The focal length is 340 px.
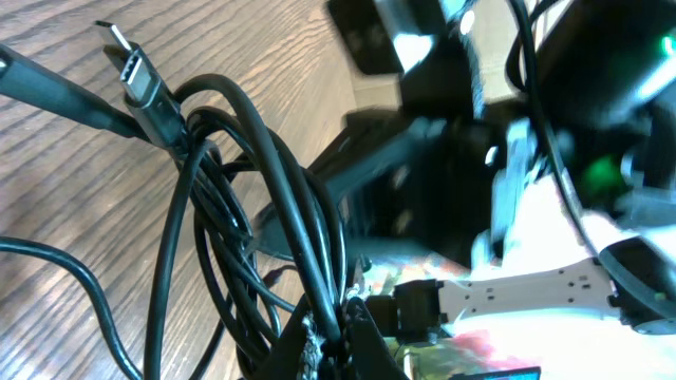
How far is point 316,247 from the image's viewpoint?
3.45 inches

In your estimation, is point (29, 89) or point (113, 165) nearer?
point (29, 89)

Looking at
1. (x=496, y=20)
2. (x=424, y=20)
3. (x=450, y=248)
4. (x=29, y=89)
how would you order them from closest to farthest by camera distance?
1. (x=29, y=89)
2. (x=424, y=20)
3. (x=450, y=248)
4. (x=496, y=20)

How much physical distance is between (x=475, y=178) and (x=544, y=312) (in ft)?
1.184

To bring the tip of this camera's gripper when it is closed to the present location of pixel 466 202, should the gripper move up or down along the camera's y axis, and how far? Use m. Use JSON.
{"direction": "up", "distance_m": 0.029}

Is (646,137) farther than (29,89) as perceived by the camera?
Yes

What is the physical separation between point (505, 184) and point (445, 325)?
36.4 centimetres

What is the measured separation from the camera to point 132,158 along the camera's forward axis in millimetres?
199

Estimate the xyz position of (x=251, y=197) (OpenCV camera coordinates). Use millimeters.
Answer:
(-83, 7, 329)

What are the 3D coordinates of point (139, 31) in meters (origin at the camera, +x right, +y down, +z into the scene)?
(-0.125, -0.101, 0.214)

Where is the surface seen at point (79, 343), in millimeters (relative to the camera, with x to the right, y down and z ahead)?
(-121, 71, 158)

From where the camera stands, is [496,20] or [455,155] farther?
[496,20]

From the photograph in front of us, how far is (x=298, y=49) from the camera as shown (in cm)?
50.1

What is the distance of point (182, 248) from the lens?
230 mm

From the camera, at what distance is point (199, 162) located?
0.377 ft

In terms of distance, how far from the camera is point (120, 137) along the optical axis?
192mm

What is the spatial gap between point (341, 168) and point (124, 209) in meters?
0.131

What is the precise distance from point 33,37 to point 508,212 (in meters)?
0.224

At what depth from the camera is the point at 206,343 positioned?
0.797 ft

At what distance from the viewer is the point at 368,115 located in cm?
17.3

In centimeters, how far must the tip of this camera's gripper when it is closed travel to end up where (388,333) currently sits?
43.0

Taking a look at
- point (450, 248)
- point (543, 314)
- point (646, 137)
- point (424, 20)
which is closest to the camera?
point (424, 20)

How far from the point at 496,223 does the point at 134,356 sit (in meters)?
0.198

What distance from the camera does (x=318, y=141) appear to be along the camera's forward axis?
1.806ft

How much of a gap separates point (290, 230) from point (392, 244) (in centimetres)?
8.5

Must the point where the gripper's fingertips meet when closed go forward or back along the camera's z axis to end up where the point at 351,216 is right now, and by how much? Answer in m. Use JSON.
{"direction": "forward", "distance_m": 0.059}

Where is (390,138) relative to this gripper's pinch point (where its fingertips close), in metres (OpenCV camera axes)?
(0.022, -0.055, 0.047)
